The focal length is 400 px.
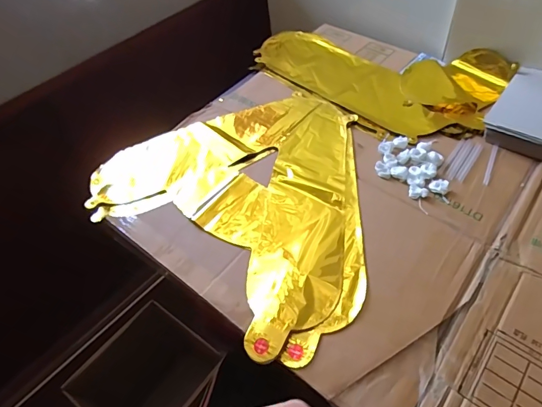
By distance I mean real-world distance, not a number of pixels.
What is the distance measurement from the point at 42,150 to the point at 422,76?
81.2 centimetres

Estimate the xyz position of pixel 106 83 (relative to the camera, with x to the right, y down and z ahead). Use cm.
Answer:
(-39.0, -28.4, 97.1)

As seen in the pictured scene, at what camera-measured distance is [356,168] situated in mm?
555

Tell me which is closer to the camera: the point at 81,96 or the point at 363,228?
the point at 363,228

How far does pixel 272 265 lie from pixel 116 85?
743mm

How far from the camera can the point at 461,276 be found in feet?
1.448

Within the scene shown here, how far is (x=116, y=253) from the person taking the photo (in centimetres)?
127.1

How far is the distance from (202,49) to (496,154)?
878 mm

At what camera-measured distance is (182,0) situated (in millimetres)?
1060

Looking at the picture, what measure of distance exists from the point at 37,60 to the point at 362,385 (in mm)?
864

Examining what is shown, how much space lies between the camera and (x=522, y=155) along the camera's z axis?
54.7cm

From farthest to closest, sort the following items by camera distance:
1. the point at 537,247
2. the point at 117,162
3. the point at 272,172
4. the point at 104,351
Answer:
1. the point at 104,351
2. the point at 117,162
3. the point at 272,172
4. the point at 537,247

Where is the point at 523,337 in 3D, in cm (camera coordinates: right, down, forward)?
(25.6, 13.6, 39.5)

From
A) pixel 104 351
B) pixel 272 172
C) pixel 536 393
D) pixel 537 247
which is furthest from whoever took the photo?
pixel 104 351

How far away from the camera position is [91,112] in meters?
0.985

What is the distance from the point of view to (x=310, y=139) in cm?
59.7

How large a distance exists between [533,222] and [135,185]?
0.547 metres

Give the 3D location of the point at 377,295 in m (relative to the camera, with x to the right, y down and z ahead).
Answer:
(0.117, 0.101, 0.435)

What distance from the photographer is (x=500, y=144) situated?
56.0 cm

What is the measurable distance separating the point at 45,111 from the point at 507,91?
2.898 feet

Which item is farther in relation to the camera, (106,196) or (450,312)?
(106,196)

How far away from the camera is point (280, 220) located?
0.510 meters

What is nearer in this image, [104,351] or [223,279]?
[223,279]
